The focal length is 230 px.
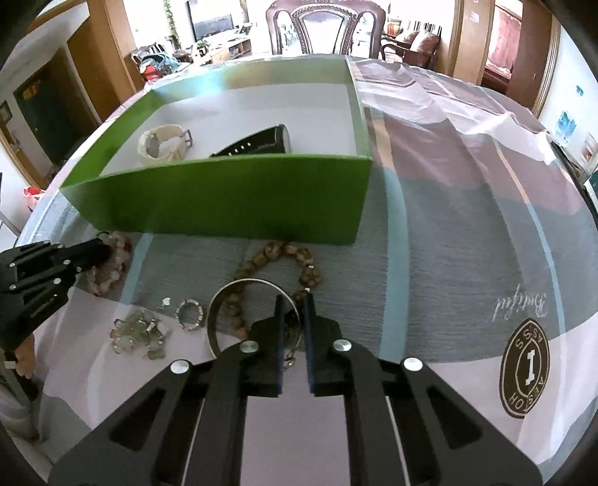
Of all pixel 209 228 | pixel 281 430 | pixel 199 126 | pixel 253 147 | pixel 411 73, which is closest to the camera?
pixel 281 430

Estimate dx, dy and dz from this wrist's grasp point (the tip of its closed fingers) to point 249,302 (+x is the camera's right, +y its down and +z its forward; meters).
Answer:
(-0.030, 0.001, 0.012)

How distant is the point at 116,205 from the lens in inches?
5.77

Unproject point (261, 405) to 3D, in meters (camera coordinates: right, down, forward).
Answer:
(-0.020, 0.091, 0.106)

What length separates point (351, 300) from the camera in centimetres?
13.6

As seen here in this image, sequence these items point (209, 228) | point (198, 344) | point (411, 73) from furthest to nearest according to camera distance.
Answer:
point (411, 73) > point (209, 228) > point (198, 344)

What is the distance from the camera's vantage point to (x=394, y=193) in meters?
0.175

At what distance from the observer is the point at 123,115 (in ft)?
0.635

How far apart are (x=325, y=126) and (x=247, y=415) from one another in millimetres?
267

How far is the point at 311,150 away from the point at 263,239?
0.347ft

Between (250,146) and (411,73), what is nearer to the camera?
(250,146)

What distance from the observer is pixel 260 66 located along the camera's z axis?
8.34 inches

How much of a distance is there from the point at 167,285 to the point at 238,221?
74 mm

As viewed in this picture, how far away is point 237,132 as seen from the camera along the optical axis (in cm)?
23.9

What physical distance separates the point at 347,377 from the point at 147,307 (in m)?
0.150

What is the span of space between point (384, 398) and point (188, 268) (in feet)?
0.491

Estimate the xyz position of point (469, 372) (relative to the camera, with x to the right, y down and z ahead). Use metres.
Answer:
(0.111, 0.083, 0.098)

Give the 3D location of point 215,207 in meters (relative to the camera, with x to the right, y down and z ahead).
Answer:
(-0.049, -0.022, 0.133)

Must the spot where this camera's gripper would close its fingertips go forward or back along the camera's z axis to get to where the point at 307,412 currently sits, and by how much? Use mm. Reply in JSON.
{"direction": "back", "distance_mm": 27}

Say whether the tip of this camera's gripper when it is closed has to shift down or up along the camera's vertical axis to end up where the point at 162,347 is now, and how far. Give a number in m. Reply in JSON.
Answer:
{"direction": "down", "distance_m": 0.033}

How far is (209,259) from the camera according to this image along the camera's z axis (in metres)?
0.158

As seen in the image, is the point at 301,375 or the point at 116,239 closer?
the point at 301,375

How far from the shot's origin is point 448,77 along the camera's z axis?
37.5cm

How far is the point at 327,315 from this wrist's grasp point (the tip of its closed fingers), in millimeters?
19

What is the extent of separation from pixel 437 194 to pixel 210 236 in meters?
0.193

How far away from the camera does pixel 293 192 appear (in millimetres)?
115
